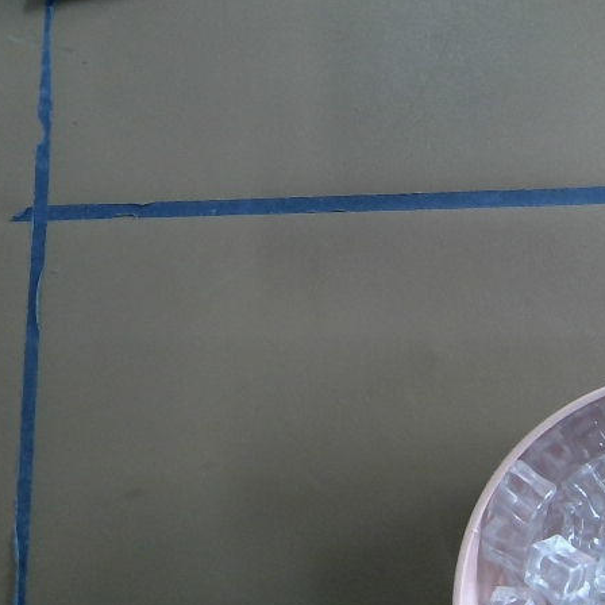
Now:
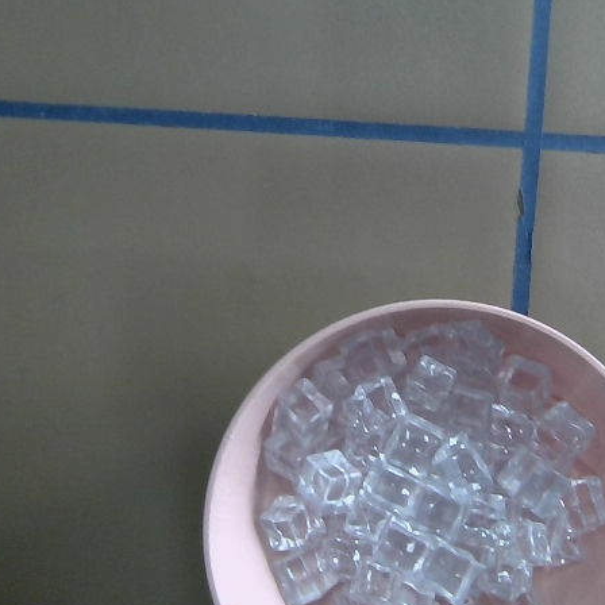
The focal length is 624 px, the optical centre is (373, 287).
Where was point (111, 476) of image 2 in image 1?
[303, 571]
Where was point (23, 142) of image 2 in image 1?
[196, 240]
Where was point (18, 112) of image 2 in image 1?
[189, 212]
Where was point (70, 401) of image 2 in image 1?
[257, 495]
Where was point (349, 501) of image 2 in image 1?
[583, 592]
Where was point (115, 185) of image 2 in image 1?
[287, 274]
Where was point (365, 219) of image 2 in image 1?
[542, 287]
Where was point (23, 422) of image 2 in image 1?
[211, 519]
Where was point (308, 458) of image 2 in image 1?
[534, 547]
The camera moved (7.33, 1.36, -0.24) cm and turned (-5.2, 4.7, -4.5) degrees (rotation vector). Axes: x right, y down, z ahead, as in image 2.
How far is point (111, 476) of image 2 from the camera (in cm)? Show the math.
Same point in image 1: (303, 571)
Lens distortion: small
With the camera's turn undone = (303, 571) rotated by (5.2, -4.7, 4.5) degrees = (235, 500)
Shift in x = 235 - 111 = 124 px
Pixels from centre = 235 - 373 = -138 px
Depth = (focal length · move right - pixels from centre · move ahead) / shift = (624 · 7.33 - (-138) · (-0.24)) / 124 = (4573.92 - 33.12) / 124 = 4540.8 / 124 = 36.6 cm
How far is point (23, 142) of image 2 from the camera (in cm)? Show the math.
Same point in image 1: (196, 240)
Lens distortion: small
With the camera's turn undone = (196, 240) rotated by (5.2, -4.7, 4.5) degrees = (143, 164)
Shift in x = 143 - 23 = 120 px
Pixels from centre = 143 - 373 = -230 px
Depth = (focal length · move right - pixels from centre · move ahead) / shift = (624 · 7.33 - (-230) · (-0.24)) / 120 = (4573.92 - 55.2) / 120 = 4518.72 / 120 = 37.7 cm
